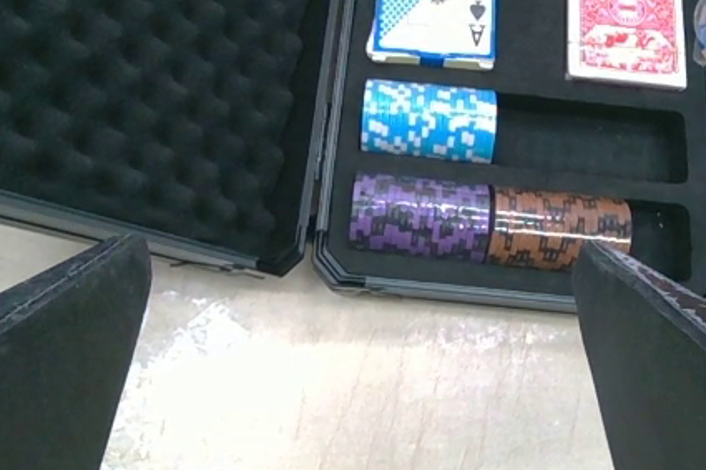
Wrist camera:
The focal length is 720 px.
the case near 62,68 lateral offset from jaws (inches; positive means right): -5.2
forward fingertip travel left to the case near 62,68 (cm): 13.8
